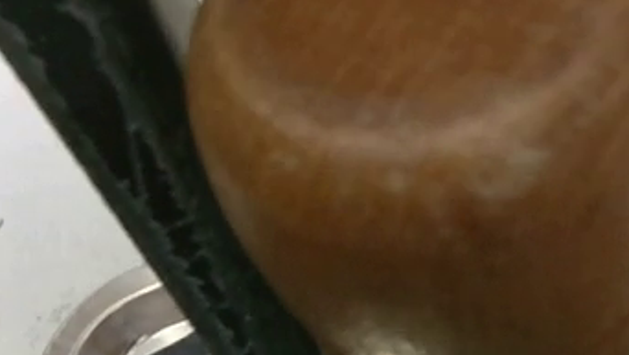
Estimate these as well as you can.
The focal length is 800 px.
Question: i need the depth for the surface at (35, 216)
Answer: I'd say 12.7 inches.

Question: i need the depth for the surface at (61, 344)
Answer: I'd say 11.1 inches.

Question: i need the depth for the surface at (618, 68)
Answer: I'd say 1.6 inches.

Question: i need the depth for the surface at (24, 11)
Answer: I'd say 1.8 inches.

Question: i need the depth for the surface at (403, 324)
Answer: I'd say 1.9 inches.

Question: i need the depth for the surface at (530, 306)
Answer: I'd say 1.8 inches.

